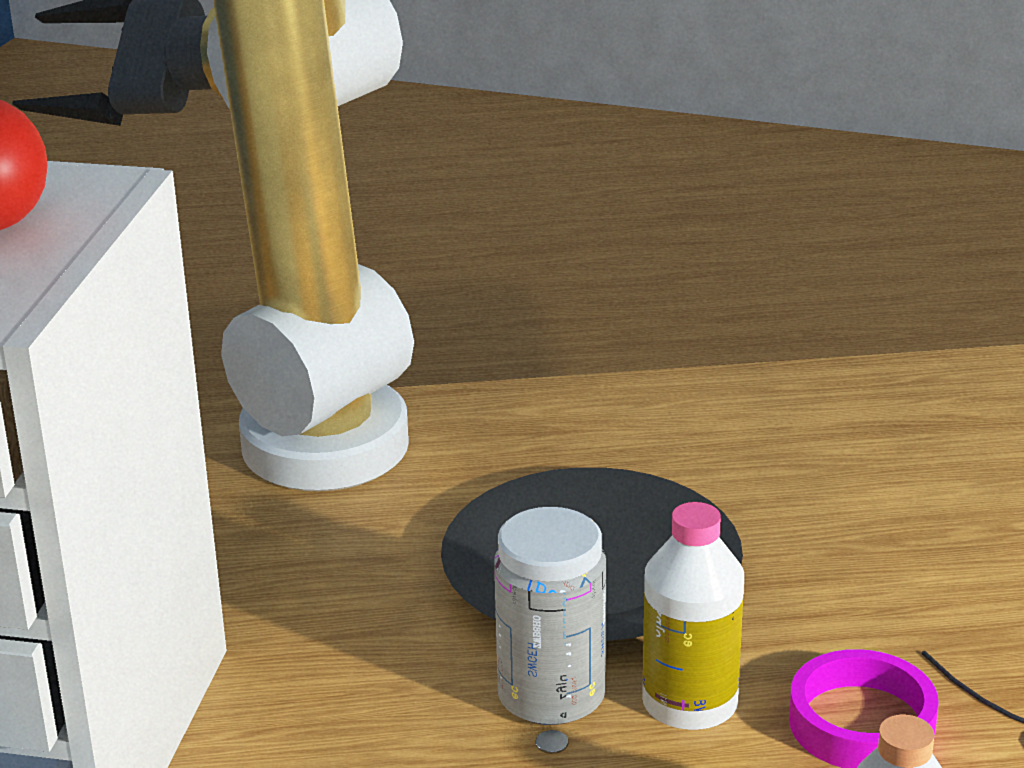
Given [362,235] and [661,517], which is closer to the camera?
[661,517]

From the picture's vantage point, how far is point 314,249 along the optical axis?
1.480 meters

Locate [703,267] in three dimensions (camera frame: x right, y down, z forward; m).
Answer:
(0.371, -0.225, 3.888)

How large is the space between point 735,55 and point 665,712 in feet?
10.849

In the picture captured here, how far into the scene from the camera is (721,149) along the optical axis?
172.15 inches

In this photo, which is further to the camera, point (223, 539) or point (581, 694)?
point (223, 539)

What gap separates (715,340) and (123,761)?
2531mm

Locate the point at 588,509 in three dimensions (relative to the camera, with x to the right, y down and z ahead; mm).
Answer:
(58, 94, 1511)

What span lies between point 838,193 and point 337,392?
2802 mm

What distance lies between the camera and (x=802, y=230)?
402.0cm

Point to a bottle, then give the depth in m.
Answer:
(692, 623), 1.257 m

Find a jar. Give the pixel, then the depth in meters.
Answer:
(550, 615), 1.254 meters

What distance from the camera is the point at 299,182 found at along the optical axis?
1455mm

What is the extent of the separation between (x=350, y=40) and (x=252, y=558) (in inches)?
15.43

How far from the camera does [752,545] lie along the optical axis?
147.7 centimetres

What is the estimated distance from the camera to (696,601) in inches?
49.16

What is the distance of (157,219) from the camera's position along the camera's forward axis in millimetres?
1180

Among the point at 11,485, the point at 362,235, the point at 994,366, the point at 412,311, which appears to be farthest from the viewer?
the point at 362,235

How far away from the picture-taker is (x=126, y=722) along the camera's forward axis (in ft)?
3.926
